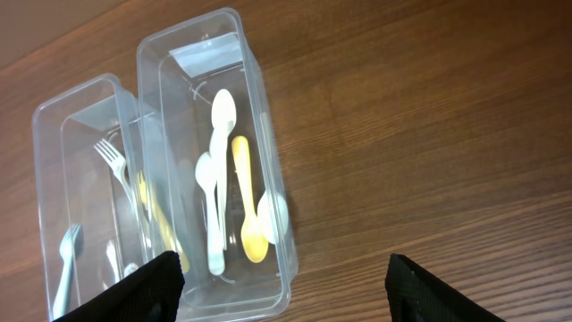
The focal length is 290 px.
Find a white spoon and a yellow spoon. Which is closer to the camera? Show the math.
White spoon: at (206, 174), depth ≈ 38.8 cm
Yellow spoon: at (255, 242), depth ≈ 34.8 cm
Depths: 34.8 < 38.8
Answer: yellow spoon
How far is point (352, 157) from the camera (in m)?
0.355
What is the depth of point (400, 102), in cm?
35.4
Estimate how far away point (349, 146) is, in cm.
36.0
